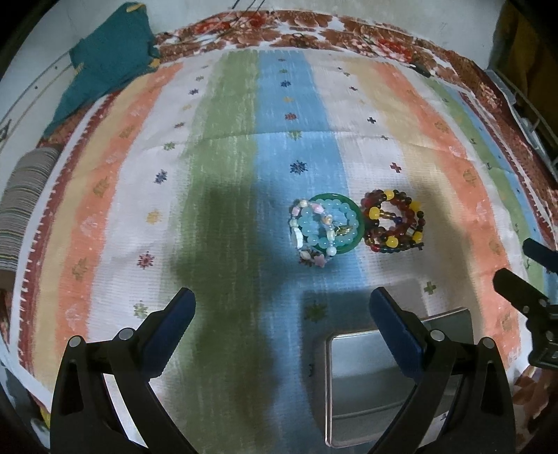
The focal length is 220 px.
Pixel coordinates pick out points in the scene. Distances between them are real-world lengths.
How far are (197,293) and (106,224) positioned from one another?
6.97 inches

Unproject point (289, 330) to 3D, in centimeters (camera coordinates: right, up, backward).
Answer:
(0.6, -9.4, -18.8)

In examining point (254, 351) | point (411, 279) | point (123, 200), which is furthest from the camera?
point (123, 200)

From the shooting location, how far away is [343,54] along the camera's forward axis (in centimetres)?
45.2

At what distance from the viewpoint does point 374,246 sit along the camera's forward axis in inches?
8.85

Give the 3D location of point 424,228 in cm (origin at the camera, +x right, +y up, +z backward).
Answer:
(18.4, 0.3, -23.5)

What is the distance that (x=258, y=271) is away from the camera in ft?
0.690

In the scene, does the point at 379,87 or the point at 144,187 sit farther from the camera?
the point at 379,87

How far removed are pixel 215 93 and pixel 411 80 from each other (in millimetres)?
540

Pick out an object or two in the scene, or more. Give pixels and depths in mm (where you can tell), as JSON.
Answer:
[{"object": "teal cloth", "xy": [112, 59]}, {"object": "striped mat", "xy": [227, 157], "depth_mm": 269}, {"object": "striped grey roll", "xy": [26, 199]}, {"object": "green bangle", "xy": [357, 241]}]

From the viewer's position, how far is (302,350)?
180 mm

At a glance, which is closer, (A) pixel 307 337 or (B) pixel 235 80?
(A) pixel 307 337

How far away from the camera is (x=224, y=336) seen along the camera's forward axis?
179 millimetres

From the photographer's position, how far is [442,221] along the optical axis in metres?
0.240

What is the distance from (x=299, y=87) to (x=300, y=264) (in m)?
0.341

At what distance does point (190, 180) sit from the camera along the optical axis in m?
0.252

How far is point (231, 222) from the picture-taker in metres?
0.231

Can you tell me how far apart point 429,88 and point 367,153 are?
18.47 inches
